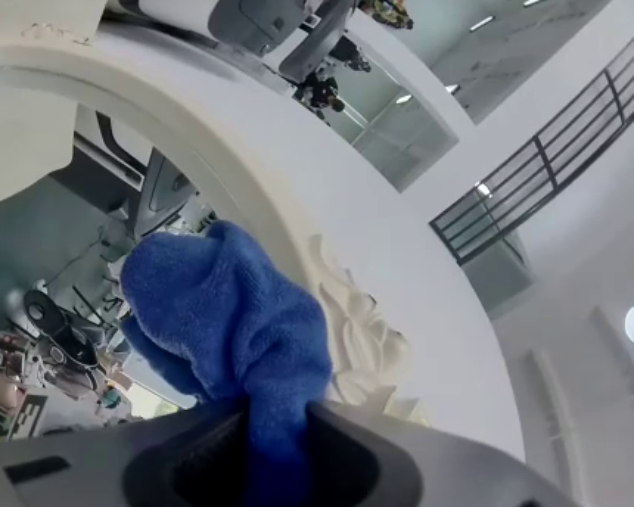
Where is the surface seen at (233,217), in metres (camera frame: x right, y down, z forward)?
(-0.071, -0.033, 0.185)

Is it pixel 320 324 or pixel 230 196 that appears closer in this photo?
pixel 320 324

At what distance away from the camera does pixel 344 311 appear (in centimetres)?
14.3

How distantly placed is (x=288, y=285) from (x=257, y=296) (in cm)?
1.6

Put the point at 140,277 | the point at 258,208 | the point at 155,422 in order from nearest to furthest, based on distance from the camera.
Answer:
the point at 155,422 → the point at 140,277 → the point at 258,208

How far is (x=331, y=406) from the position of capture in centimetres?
8.2

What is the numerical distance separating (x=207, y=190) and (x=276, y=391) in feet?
0.61

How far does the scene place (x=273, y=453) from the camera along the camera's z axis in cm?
6.7

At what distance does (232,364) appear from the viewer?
0.09 m

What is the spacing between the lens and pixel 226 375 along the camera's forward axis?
0.09 meters

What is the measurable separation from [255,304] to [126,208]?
1.235 ft

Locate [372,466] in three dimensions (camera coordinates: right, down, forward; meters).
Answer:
(0.020, 0.062, 0.049)

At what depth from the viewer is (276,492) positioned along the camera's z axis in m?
0.06

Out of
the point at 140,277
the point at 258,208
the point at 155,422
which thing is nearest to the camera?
the point at 155,422

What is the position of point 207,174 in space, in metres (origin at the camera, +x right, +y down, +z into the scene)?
(-0.103, -0.080, 0.197)

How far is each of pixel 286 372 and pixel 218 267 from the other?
57 mm

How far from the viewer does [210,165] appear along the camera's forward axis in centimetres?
19.8

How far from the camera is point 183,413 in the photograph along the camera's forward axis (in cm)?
6.1

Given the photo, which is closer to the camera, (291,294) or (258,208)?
(291,294)

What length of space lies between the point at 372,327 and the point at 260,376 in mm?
85

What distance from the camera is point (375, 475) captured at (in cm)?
4.5

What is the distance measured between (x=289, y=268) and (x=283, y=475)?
0.405 feet

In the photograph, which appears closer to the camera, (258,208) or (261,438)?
(261,438)
